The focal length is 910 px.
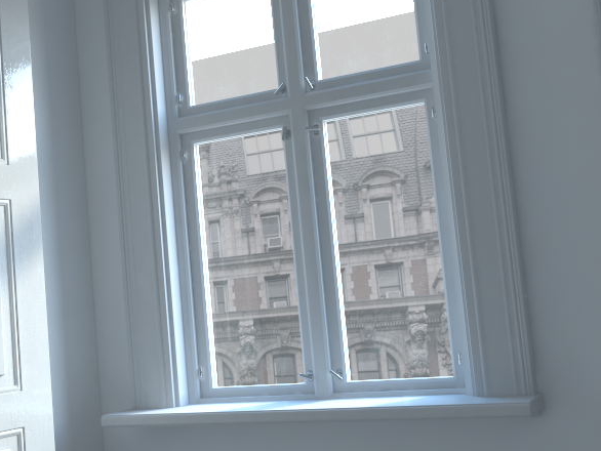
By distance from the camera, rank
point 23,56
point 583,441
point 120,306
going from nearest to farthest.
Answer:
point 583,441
point 23,56
point 120,306

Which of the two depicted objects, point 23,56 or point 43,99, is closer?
point 23,56

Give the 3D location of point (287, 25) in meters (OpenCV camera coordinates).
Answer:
(-0.05, -0.71, 3.22)

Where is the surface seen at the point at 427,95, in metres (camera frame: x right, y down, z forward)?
(0.42, -0.43, 3.03)

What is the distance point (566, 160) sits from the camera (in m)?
2.80

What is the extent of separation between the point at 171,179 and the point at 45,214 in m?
0.48

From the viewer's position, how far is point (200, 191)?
3381mm

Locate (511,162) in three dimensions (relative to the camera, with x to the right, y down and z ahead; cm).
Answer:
(65, -20, 286)

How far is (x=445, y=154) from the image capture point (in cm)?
294

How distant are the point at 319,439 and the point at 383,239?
0.70 metres

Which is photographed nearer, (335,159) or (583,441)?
(583,441)

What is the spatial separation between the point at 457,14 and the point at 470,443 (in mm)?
1341

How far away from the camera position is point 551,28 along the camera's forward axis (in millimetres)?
2832

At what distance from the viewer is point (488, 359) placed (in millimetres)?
2797

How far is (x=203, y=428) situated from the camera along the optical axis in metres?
3.24

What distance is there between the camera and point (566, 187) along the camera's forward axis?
9.16 ft

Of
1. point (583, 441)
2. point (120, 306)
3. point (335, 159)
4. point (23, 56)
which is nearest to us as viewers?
point (583, 441)

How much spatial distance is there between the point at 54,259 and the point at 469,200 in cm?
149

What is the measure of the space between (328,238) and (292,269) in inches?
7.2

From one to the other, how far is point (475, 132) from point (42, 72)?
1.60 m

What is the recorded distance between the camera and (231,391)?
327 cm

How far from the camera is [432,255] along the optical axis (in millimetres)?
3027

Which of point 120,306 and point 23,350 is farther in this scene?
point 120,306
